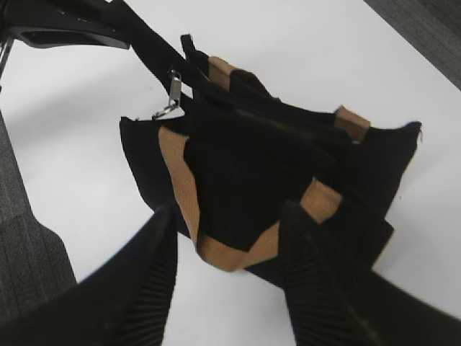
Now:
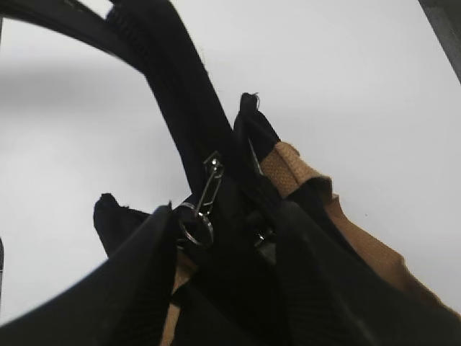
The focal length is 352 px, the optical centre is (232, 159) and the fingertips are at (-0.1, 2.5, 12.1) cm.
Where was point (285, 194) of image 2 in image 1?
[227, 88]
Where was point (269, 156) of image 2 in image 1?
[210, 70]
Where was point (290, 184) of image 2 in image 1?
[226, 79]
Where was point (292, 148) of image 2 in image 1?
[219, 58]
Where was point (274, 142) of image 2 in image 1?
[207, 58]
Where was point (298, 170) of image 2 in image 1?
[224, 68]
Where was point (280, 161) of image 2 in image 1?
[215, 69]
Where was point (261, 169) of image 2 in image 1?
[209, 79]
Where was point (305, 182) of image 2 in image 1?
[231, 74]
